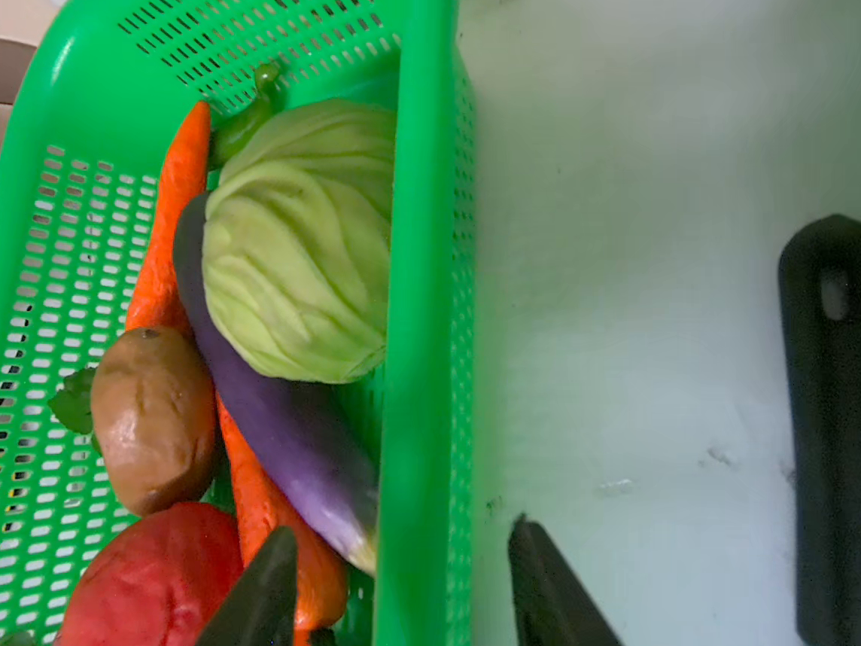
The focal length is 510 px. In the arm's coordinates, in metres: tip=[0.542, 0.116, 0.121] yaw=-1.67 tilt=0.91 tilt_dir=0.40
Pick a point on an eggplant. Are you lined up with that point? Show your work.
Eggplant: pixel (283, 437)
Where the gripper would land if it went straight down: (446, 536)
Gap right in the picture: about -0.075 m
Gap up in the picture: about 0.019 m
Picture right, in the arm's axes = (cos(yaw), sin(yaw)) = (cos(-1.67), sin(-1.67)) = (-0.099, -0.995)
Picture up, in the arm's axes = (-sin(yaw), cos(yaw)) = (0.995, -0.099)
Move = gap right * picture right + gap up * picture up = -0.075 * (-0.099, -0.995) + 0.019 * (0.995, -0.099) = (0.026, 0.073) m
Goal = tip + move = (0.542, 0.116) + (0.026, 0.073) = (0.568, 0.189) m
Distance to move = sqrt(0.026^2 + 0.073^2) = 0.077 m
Lined up (within 0.02 m)? 0.077 >= 0.02, so no
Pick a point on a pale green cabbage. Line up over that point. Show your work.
Pale green cabbage: pixel (298, 241)
Where the gripper would land if it went straight down: (446, 536)
Gap right in the picture: about -0.044 m
Gap up in the picture: about 0.071 m
Picture right, in the arm's axes = (cos(yaw), sin(yaw)) = (cos(-1.67), sin(-1.67)) = (-0.099, -0.995)
Picture up, in the arm's axes = (-sin(yaw), cos(yaw)) = (0.995, -0.099)
Move = gap right * picture right + gap up * picture up = -0.044 * (-0.099, -0.995) + 0.071 * (0.995, -0.099) = (0.075, 0.037) m
Goal = tip + move = (0.542, 0.116) + (0.075, 0.037) = (0.617, 0.153) m
Distance to move = sqrt(0.075^2 + 0.037^2) = 0.084 m
Lined up already (within 0.02 m)? 0.084 >= 0.02, so no
